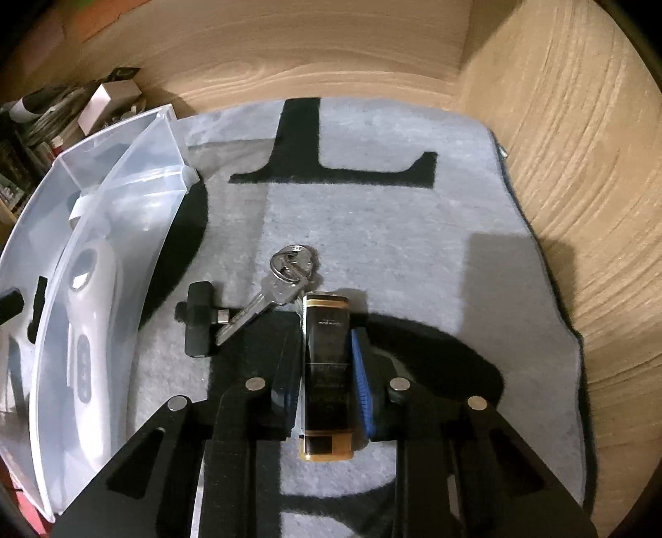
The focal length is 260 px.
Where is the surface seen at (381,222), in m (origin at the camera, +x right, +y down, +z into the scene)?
(0.037, -0.034, 0.162)

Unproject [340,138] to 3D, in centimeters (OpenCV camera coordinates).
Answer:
(1.4, -12.4, 21.0)

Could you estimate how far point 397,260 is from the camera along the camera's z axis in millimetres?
148

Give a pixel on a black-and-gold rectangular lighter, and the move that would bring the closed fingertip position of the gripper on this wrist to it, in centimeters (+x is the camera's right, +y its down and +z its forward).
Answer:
(326, 372), offset (0.0, 0.6, -2.6)

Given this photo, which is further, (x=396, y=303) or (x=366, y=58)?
(x=366, y=58)

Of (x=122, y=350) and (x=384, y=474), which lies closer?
(x=384, y=474)

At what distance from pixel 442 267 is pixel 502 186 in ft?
0.386

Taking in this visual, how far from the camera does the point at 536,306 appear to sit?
12.6cm

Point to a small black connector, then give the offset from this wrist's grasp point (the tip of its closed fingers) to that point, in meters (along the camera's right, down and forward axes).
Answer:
(198, 318), offset (-0.072, -0.011, 0.001)

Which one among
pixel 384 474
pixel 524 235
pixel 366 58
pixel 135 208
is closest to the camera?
pixel 384 474

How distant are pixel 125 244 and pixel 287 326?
0.153 m

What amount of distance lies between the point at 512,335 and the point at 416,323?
65mm

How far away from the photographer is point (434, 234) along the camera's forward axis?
157 millimetres

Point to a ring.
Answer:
(274, 258)

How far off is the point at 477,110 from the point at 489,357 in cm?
26.0

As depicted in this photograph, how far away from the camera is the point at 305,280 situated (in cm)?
13.7

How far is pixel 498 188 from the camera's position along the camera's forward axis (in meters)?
0.177

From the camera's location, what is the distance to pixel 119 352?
0.118m

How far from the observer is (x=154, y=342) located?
4.91 inches

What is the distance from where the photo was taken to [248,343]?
0.126 m
